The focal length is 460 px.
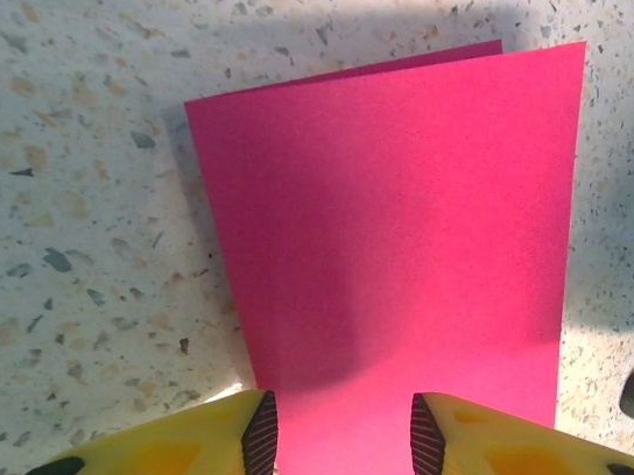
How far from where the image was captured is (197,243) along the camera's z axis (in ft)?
0.31

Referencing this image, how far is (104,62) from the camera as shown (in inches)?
3.20

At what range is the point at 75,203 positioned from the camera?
8.3 cm

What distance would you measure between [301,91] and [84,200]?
1.73 inches

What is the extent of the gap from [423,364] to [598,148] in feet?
0.33

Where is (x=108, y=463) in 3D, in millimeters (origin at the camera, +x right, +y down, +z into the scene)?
(-28, 31, 62)

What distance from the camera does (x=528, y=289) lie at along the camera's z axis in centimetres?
12.5

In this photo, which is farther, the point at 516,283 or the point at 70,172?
the point at 516,283

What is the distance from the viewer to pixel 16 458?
0.09 meters

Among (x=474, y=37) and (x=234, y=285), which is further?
(x=474, y=37)

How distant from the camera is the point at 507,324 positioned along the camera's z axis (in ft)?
0.41

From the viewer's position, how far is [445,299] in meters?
0.11

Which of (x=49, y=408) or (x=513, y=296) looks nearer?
(x=49, y=408)

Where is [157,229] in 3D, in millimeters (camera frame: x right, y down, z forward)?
(-31, -1, 90)

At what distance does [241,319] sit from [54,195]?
4.1 cm

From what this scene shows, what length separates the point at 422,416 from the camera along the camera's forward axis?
0.08m

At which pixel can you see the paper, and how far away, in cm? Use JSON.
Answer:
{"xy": [397, 235], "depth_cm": 10.2}

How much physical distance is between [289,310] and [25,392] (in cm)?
5.1
